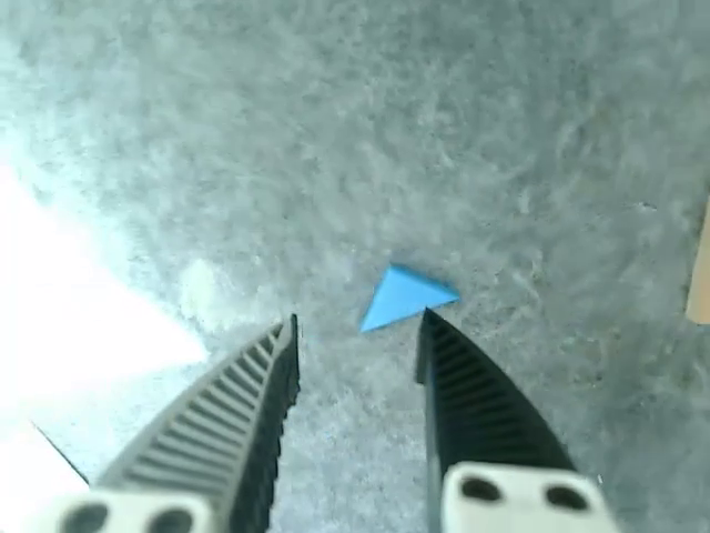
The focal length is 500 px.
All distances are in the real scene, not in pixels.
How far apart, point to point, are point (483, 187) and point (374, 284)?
6.2 cm.
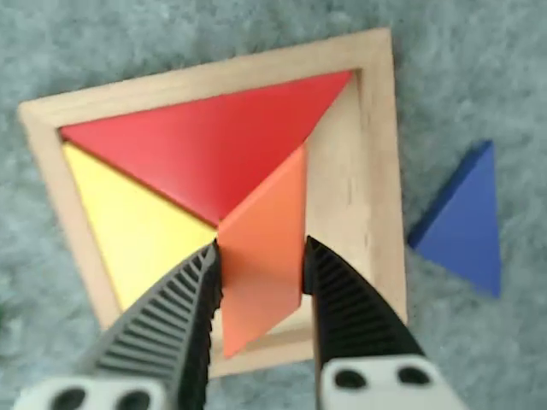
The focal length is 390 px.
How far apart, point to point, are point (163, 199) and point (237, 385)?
9.3 cm.
